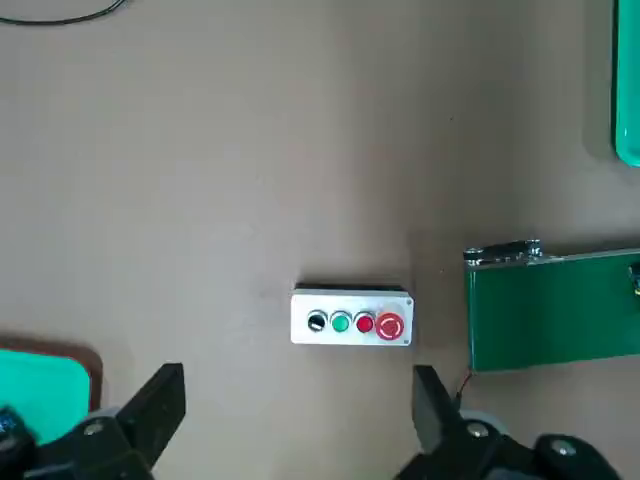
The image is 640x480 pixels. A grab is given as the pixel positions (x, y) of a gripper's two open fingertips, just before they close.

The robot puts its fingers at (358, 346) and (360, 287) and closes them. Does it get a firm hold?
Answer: Yes

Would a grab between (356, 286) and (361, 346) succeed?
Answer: Yes

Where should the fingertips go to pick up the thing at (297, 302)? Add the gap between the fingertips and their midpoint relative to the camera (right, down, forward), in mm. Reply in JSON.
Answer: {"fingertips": [[353, 346], [362, 286]], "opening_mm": 90, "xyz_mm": [52, 101, 553]}

